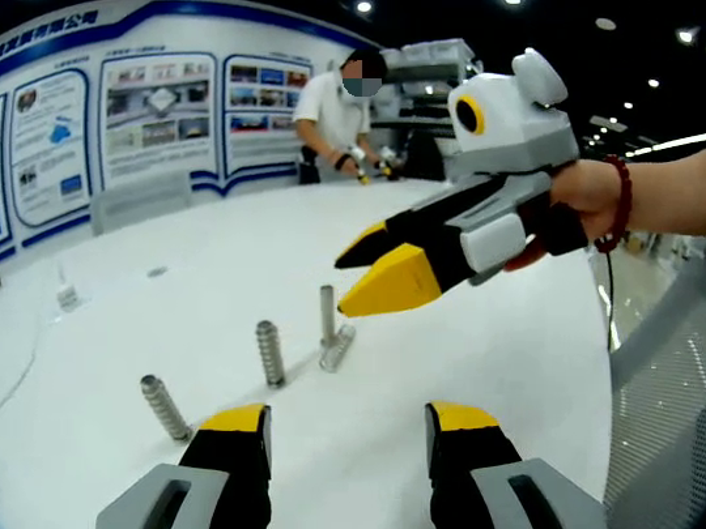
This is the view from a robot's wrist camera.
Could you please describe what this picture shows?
A hand holds a grey and black gripper with yellow tips over a white table with some metal pins on it, while a person in a white shirt works in the background in front of display panels.

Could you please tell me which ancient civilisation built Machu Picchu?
Machu Picchu was built by the Inca.

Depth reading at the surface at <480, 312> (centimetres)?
It's roughly 29.7 centimeters from the lens.

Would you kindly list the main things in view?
In view are a white table, metal pins, grippers with yellow tips, a person in a white shirt, a hand with a red bracelet, and wall display panels.

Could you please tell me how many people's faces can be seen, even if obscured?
There is one, and it is partly obscured.

